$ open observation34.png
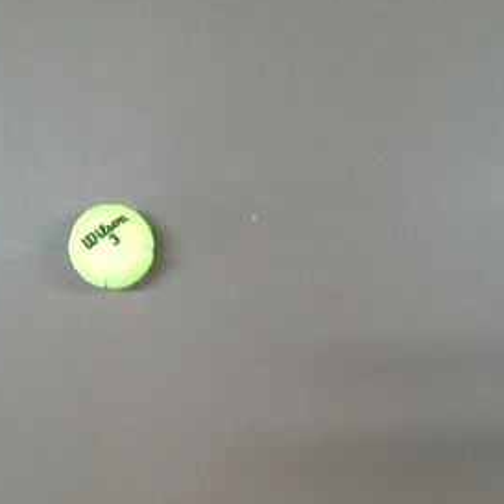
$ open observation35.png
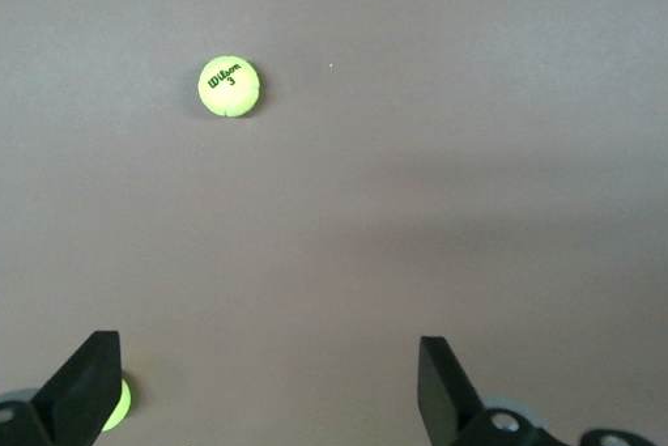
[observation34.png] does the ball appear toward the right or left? left
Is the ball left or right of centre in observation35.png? left
